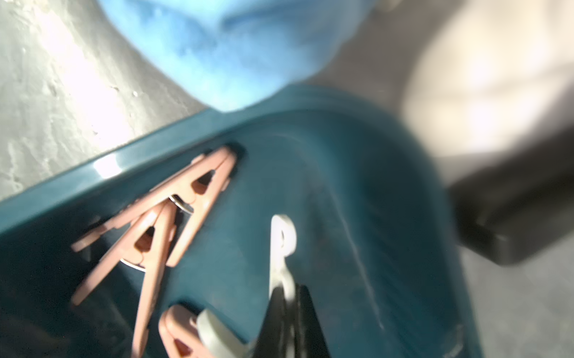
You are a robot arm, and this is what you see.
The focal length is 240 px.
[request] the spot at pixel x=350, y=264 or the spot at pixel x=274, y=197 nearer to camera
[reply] Should be the spot at pixel x=274, y=197.
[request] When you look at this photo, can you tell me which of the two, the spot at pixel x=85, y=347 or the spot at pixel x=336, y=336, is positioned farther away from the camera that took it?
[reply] The spot at pixel x=336, y=336 is the farther one.
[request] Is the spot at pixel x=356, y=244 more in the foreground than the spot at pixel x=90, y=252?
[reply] no
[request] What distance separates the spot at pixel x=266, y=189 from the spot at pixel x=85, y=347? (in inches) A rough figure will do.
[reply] About 4 inches.
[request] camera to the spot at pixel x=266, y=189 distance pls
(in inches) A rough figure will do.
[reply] Around 5 inches.
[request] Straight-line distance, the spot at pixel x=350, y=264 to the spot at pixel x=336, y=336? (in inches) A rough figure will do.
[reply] Close to 2 inches.
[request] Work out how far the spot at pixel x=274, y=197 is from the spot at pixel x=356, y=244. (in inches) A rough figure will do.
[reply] Looks like 2 inches.
